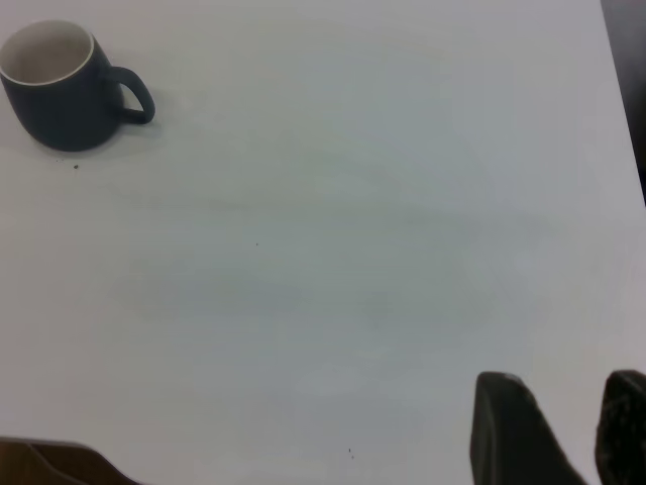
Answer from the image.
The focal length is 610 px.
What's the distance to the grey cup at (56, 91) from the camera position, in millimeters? 505 millimeters
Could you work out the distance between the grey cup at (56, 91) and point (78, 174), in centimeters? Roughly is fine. 9 centimeters
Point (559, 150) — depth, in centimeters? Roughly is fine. 58 centimeters
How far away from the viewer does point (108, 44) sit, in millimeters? 646 millimeters
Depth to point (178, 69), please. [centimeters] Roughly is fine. 63 centimeters
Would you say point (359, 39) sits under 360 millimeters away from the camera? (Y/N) N
